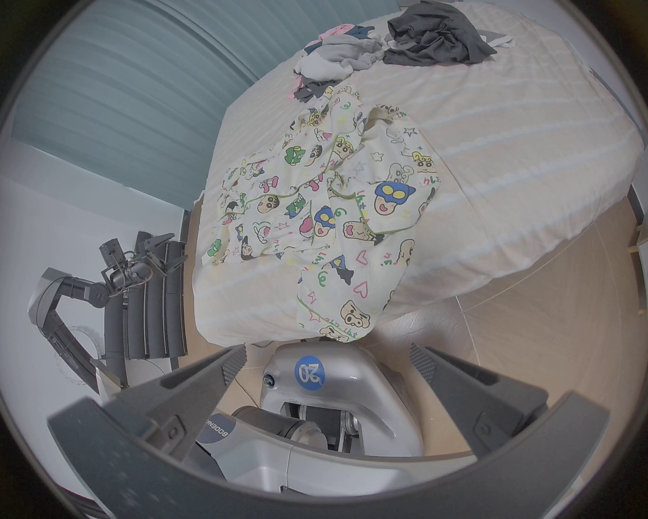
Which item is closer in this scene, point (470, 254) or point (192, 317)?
point (470, 254)

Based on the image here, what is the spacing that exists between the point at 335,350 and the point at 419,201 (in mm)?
400

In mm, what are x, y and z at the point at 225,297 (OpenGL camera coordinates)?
(-226, -88, -367)

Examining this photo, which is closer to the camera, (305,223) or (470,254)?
(470,254)

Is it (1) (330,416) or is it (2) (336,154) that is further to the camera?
(1) (330,416)

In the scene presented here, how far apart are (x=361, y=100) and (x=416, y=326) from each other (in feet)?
2.21

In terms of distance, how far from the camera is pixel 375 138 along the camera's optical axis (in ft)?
0.86

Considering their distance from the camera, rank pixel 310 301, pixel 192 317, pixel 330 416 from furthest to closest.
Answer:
pixel 192 317 > pixel 330 416 > pixel 310 301

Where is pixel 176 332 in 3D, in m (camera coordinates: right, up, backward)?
(-1.385, -0.688, -1.256)

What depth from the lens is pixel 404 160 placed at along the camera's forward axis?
23.9 cm

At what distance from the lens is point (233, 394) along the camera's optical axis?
2.904 ft

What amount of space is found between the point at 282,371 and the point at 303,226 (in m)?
0.43

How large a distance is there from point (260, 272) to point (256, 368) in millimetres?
822

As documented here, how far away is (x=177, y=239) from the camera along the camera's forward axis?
5.459ft

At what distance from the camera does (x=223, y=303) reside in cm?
36.7

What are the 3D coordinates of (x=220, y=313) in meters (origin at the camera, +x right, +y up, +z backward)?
(-0.245, -0.129, -0.368)

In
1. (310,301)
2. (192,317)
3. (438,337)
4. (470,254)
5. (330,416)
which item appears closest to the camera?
(470,254)

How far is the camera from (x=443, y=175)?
0.21 metres

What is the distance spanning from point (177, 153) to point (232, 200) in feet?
5.42

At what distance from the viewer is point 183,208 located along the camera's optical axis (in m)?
1.84

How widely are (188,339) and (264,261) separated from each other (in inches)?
66.30

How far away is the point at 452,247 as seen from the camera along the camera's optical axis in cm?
19.4

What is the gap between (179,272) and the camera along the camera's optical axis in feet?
5.00
